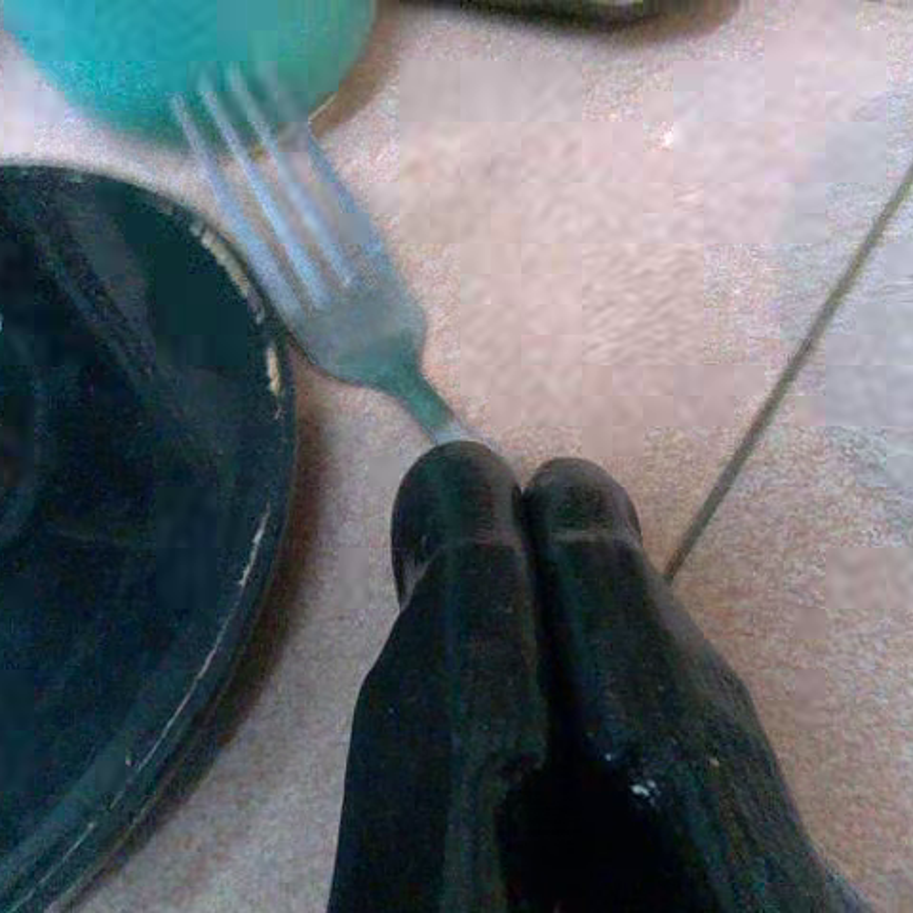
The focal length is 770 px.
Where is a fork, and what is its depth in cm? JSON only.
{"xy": [322, 265], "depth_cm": 14.9}
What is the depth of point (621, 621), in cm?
6.5
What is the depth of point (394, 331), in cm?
13.9
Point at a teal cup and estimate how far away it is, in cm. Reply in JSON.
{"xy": [120, 58], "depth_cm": 14.3}
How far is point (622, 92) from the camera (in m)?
0.168
